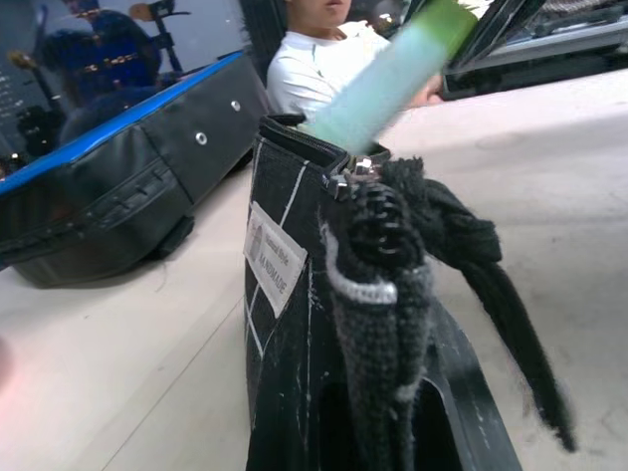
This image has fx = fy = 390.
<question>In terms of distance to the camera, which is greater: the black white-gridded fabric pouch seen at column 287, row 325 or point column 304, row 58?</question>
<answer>Point column 304, row 58</answer>
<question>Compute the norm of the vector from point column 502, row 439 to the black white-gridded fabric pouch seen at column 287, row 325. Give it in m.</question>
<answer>0.039m</answer>
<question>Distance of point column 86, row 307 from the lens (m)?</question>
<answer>0.372m</answer>
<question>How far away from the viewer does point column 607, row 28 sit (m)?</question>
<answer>0.926m</answer>
